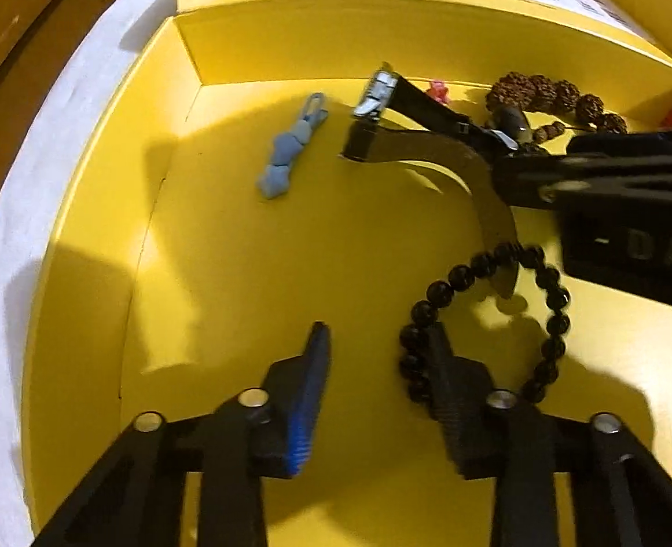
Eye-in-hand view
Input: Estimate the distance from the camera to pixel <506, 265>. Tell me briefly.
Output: Close to 12.0 centimeters.
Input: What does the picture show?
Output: A yellow box holds a watch-like strap, beaded bracelets and a small blue-grey item, with black gripper fingers reaching in.
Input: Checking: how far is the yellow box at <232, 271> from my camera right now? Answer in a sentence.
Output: The yellow box at <232, 271> sits about 14.5 centimeters away.
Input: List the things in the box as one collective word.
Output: Accessories
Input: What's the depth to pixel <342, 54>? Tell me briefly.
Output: 16.5 centimeters.
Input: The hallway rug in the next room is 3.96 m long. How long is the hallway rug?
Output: The hallway rug is 3.96 m long.
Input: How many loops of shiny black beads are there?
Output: There is one loop of shiny black beads.
